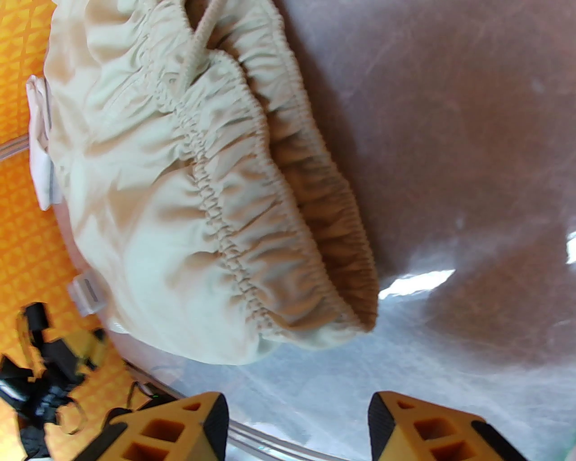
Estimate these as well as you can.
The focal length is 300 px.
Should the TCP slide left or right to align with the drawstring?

Left.

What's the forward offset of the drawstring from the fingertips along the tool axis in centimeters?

5.1 centimetres.

